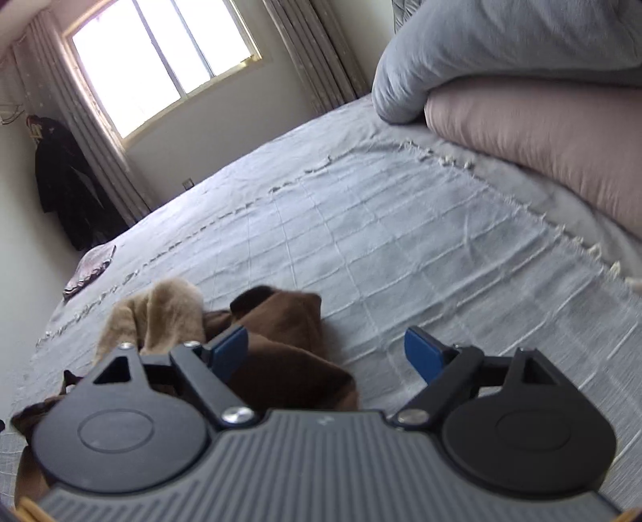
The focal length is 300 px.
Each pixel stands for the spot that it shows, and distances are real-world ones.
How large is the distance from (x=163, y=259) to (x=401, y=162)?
0.607 meters

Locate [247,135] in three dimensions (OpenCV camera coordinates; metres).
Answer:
(-0.573, -0.955, 2.038)

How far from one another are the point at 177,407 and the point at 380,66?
814 mm

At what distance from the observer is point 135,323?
42.6 cm

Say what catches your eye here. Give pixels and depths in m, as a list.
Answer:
- pink pillow [542,133]: 0.274 m
- grey pillow [502,48]: 0.235 m

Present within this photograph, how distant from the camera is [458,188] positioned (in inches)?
15.51

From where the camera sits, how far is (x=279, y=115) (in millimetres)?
2018

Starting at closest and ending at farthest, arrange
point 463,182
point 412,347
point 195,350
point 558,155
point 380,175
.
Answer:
point 195,350, point 412,347, point 558,155, point 463,182, point 380,175

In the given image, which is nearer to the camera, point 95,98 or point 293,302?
point 293,302

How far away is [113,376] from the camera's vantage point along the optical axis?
0.230ft

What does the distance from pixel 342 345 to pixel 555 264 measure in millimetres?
233

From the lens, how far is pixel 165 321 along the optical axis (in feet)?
1.184

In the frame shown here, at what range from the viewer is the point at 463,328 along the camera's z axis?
0.239 metres

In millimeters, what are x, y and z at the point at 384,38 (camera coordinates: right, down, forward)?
(357, -1340, 1389)

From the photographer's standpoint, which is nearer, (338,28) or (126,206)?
(338,28)

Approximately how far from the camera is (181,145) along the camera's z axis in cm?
195.0

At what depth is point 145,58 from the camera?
62.96 inches

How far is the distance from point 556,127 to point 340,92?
1983 mm
